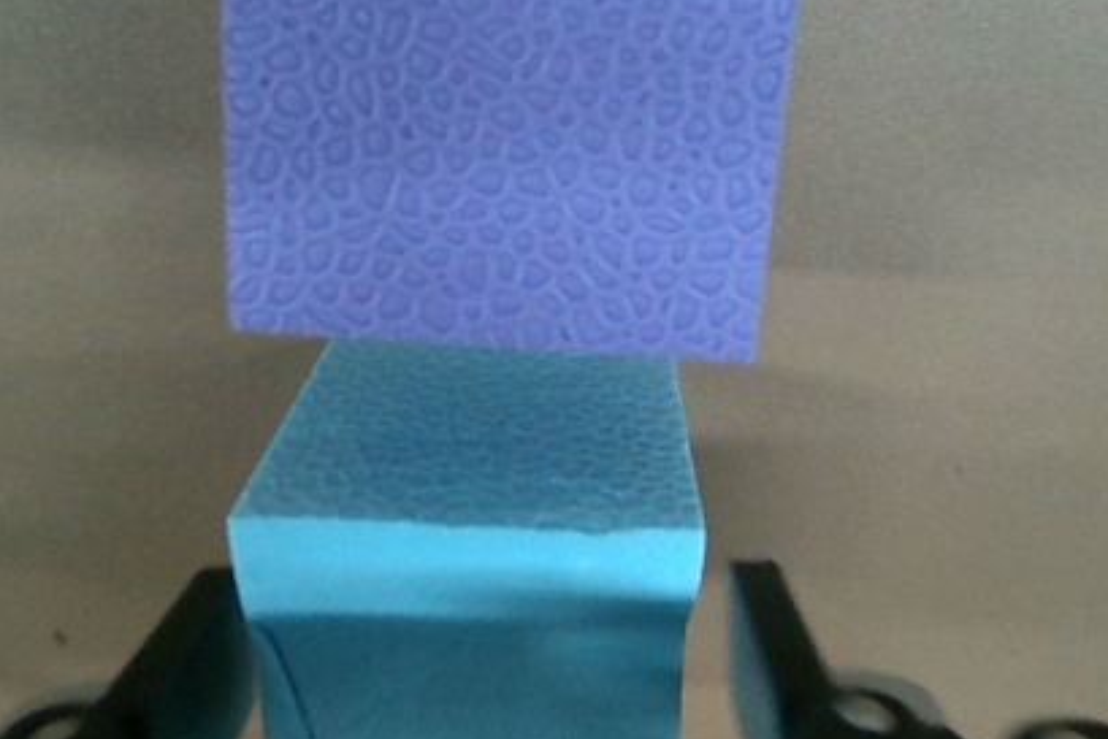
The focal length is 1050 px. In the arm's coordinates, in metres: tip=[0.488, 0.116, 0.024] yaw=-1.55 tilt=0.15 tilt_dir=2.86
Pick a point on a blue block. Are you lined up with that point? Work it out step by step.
Blue block: at (475, 626)
Spot straight below the gripper: (493, 618)
Gap right in the image ≈ 0.003 m
Gap up in the image ≈ 0.027 m
Image right, in the arm's axes = (cos(yaw), sin(yaw)) = (cos(-1.55), sin(-1.55)) = (0.021, -1.000)
Image up, in the arm's axes = (-sin(yaw), cos(yaw)) = (1.000, 0.021)
Move = gap right × image right + gap up × image up = 0.003 × (0.021, -1.000) + 0.027 × (1.000, 0.021) = (0.027, -0.002) m
New position = tip + move = (0.488, 0.116) + (0.027, -0.002) = (0.515, 0.114) m
Distance to move = √(0.027² + (-0.002)²) = 0.027 m
Lined up (within 0.02 m)? 0.027 ≥ 0.02, so no
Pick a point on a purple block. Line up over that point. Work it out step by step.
Purple block: at (510, 66)
Spot straight below the gripper: (493, 618)
Gap right in the image ≈ 0.009 m
Gap up in the image ≈ 0.090 m
Image right, in the arm's axes = (cos(yaw), sin(yaw)) = (cos(-1.55), sin(-1.55)) = (0.021, -1.000)
Image up, in the arm's axes = (-sin(yaw), cos(yaw)) = (1.000, 0.021)
Move = gap right × image right + gap up × image up = 0.009 × (0.021, -1.000) + 0.090 × (1.000, 0.021) = (0.090, -0.007) m
New position = tip + move = (0.488, 0.116) + (0.090, -0.007) = (0.578, 0.109) m
Distance to move = √(0.090² + (-0.007)²) = 0.090 m
Lined up already (within 0.02 m)? 0.090 ≥ 0.02, so no
